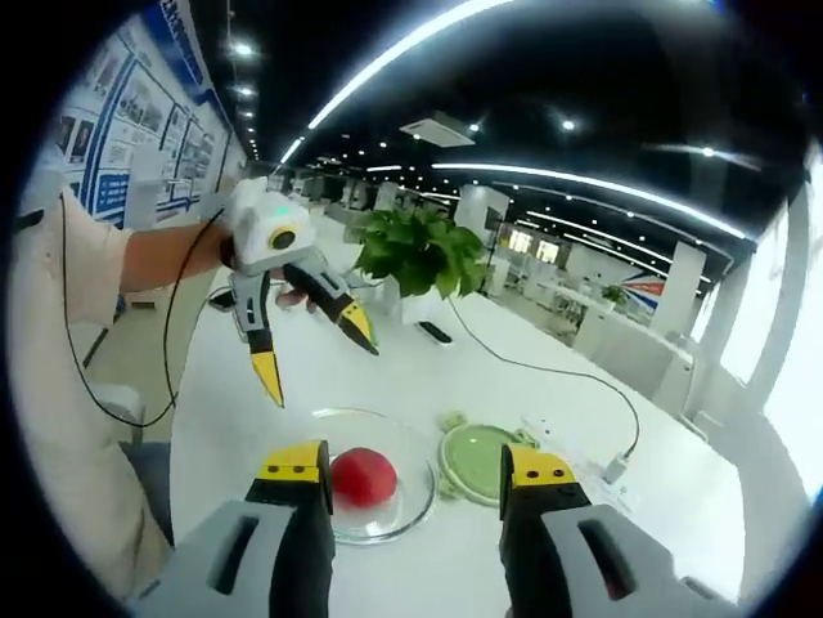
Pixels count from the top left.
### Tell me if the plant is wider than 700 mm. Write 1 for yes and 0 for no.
0

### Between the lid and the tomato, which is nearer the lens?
tomato

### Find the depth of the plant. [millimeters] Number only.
618

